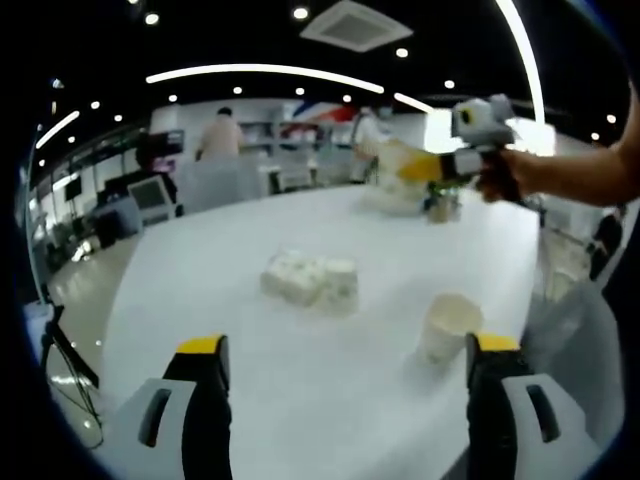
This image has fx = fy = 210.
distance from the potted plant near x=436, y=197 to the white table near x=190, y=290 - 884 mm
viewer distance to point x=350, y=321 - 331 mm
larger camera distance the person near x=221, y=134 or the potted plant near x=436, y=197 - The person
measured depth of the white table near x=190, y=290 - 367 mm
